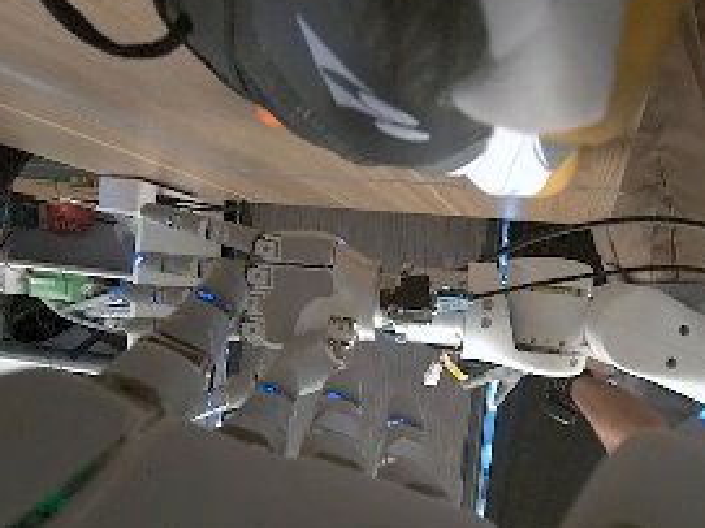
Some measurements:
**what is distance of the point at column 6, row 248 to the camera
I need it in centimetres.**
It's about 208.8 cm away.

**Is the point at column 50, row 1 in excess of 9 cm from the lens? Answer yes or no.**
yes

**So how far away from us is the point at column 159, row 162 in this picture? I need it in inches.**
About 30.0 in.

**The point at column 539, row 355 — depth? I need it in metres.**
About 0.458 m.

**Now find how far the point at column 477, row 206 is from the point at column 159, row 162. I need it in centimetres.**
Close to 39.2 cm.

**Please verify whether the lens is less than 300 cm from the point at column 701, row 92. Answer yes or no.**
yes

